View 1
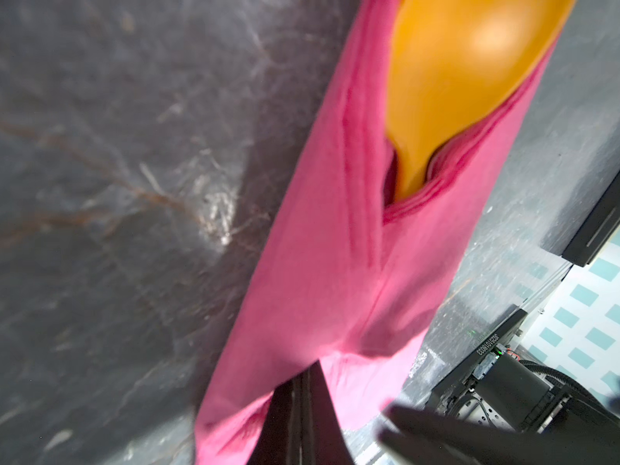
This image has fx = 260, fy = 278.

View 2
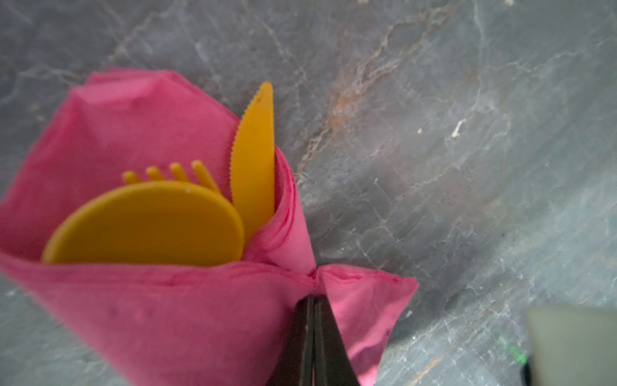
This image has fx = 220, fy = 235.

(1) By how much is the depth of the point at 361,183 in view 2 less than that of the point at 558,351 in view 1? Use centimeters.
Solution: 47.5 cm
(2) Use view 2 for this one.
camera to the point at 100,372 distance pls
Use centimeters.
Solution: ~7.8 cm
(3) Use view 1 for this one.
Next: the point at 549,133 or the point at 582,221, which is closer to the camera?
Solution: the point at 549,133
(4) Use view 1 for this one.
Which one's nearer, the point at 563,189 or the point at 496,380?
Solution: the point at 563,189
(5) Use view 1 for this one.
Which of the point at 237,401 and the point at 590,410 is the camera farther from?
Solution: the point at 590,410
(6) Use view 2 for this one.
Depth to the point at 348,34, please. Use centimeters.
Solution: ~7.0 cm
